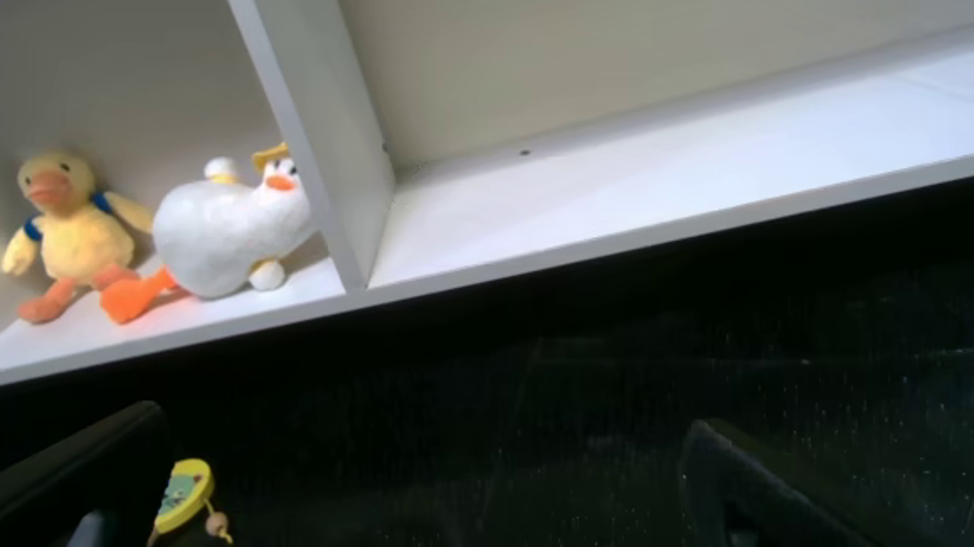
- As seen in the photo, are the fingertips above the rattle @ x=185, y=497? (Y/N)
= Y
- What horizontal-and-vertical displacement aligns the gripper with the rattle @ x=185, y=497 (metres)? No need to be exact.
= left 0.15, then down 0.20
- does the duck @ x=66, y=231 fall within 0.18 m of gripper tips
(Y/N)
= N
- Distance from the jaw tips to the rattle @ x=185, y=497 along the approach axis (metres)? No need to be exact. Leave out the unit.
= 0.14
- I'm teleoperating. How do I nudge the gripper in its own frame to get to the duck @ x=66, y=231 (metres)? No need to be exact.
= left 0.29, then down 0.12, then forward 0.30
